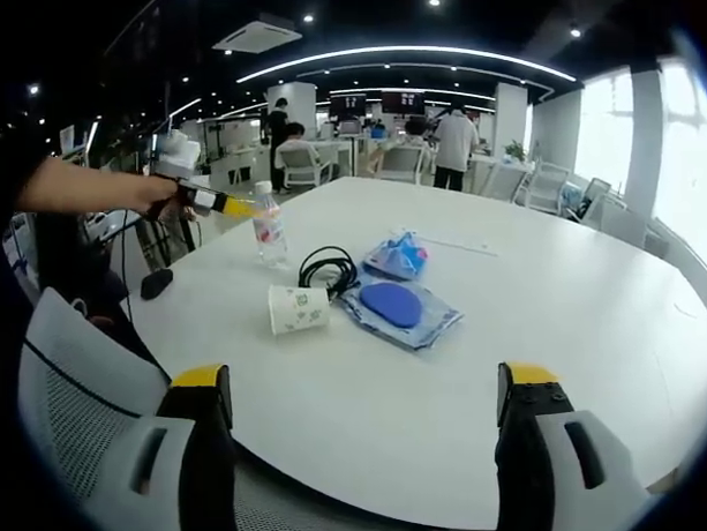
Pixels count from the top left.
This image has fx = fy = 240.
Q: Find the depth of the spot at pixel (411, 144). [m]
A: Roughly 2.11 m.
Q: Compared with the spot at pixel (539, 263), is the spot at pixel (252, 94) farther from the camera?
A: Yes.
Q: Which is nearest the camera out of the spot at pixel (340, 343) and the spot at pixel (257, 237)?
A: The spot at pixel (340, 343), it seems.
